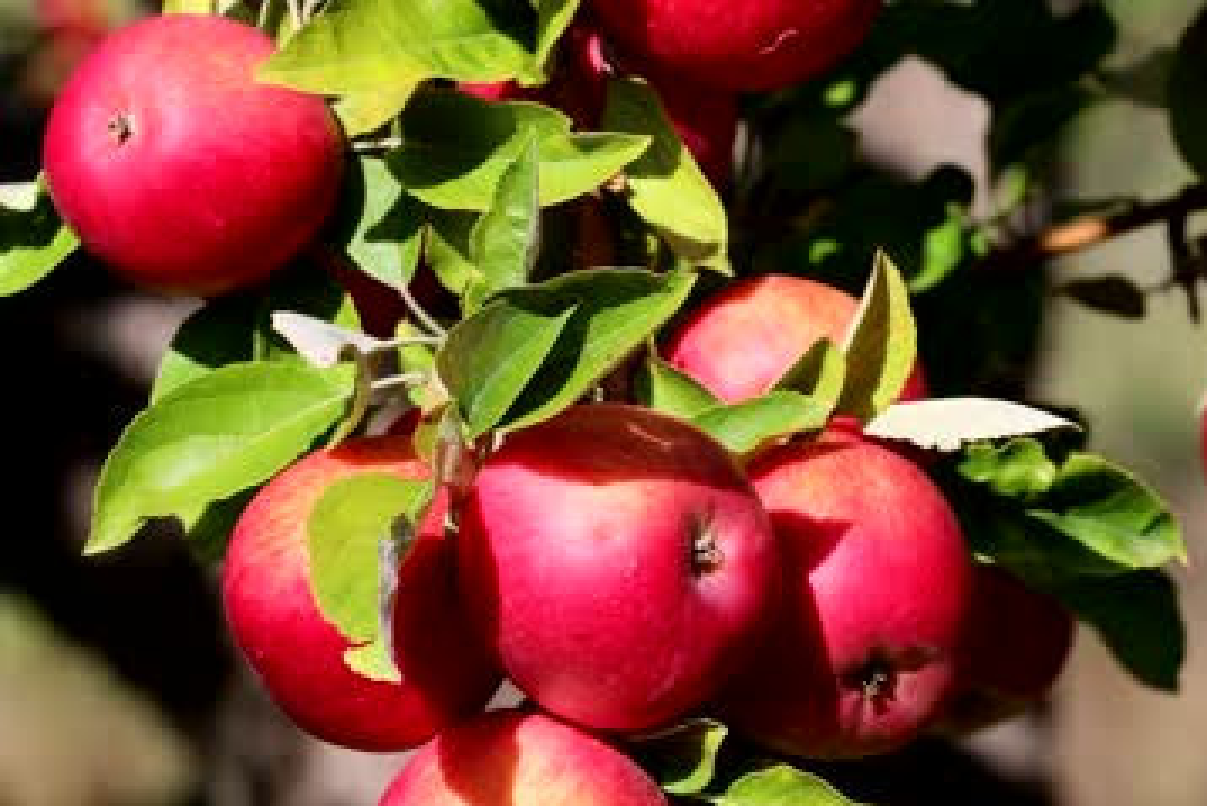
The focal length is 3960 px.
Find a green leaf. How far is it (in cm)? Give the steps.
Location: (214, 443)
Opposite edges: (92, 521), (352, 369)
Span in the image = sqrt((352 - 92)^2 + (521 - 369)^2) = 301 px
Physical span: about 6.6 cm
Depth = focal length * physical span / span in the image = 3960 * 6.6 / 301 = 86.8 cm
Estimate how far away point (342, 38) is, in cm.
86.0
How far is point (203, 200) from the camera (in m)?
0.880
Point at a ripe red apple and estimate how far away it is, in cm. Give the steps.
Location: (854, 601)
Opposite edges: (837, 757), (868, 440)
Span in the image = sqrt((868 - 837)^2 + (757 - 440)^2) = 319 px
Physical span: about 6.8 cm
Depth = focal length * physical span / span in the image = 3960 * 6.8 / 319 = 84.4 cm
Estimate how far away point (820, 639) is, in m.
0.843
